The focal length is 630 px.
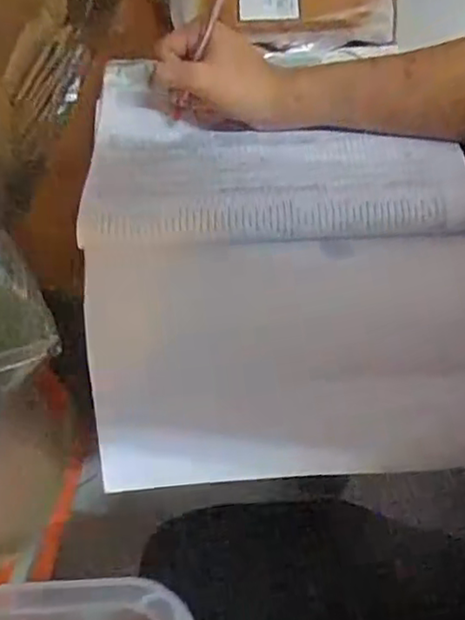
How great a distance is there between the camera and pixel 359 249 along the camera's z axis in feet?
1.537

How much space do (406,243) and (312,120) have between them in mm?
123

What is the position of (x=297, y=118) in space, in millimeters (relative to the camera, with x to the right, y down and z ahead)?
(51, -149, 487)

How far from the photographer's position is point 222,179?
1.568ft

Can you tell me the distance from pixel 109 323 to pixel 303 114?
0.719ft

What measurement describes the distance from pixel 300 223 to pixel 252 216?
0.036 m

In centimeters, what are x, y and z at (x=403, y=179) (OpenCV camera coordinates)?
(12.8, -9.8, 46.4)

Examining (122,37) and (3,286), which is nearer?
(3,286)

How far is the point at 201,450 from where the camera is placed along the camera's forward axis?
48.9 centimetres

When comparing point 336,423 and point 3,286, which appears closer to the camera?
point 3,286

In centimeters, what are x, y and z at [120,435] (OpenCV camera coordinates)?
(-8.5, 9.5, 49.4)

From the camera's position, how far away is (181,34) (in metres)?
0.480

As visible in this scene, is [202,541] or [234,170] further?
[202,541]

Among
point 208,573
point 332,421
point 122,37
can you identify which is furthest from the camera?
point 122,37

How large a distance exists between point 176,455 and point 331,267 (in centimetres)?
18.5

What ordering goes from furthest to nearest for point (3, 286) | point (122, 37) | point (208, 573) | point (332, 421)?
point (122, 37) → point (208, 573) → point (332, 421) → point (3, 286)

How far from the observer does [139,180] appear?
1.559 feet

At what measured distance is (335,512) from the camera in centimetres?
54.9

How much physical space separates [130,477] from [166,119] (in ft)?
0.957

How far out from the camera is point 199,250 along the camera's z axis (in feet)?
1.538

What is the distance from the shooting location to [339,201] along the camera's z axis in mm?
462

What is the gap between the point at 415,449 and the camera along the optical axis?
468 millimetres

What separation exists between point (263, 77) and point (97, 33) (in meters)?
0.454
